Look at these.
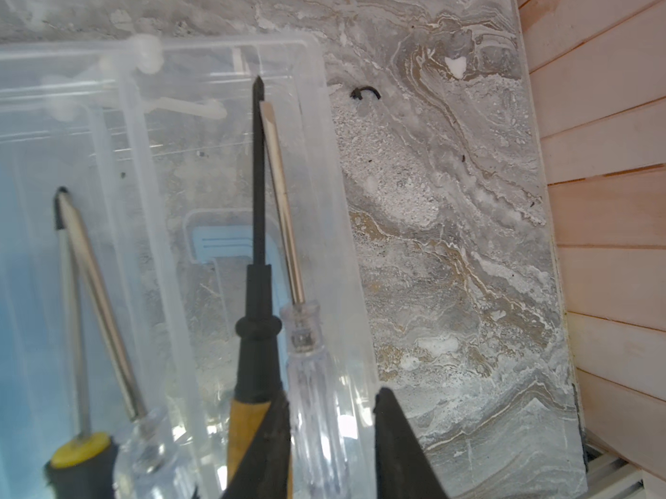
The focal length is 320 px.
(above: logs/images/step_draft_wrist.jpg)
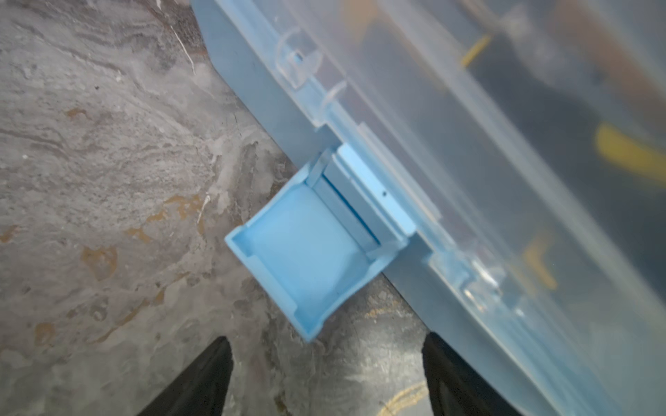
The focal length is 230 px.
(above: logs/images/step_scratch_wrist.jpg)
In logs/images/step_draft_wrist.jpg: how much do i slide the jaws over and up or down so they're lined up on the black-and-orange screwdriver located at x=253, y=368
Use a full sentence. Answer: For a straight-on approach to the black-and-orange screwdriver located at x=253, y=368, shift the end effector 2.2 centimeters to the left and 0.4 centimeters up.
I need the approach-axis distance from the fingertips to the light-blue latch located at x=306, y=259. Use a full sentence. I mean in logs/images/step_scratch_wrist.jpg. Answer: Measured along the approach axis, the fingertips are short of the light-blue latch located at x=306, y=259 by 1.7 centimeters.
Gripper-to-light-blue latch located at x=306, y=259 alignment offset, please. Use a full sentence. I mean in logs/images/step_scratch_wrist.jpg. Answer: The end effector points straight at the light-blue latch located at x=306, y=259 after shifting 0.7 centimeters to the left and 2.9 centimeters up.
